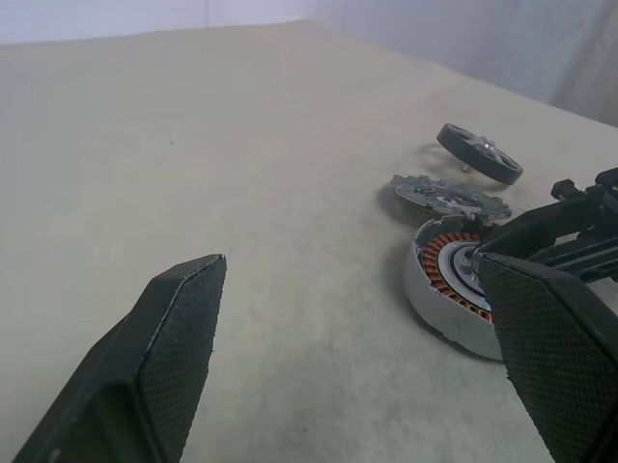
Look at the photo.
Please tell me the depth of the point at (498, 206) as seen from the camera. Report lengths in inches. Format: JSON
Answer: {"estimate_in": 10}
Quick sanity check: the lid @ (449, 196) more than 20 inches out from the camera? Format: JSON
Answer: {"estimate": false}
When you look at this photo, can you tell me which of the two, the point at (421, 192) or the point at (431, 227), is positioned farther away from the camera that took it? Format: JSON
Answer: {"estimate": "point at (421, 192)"}
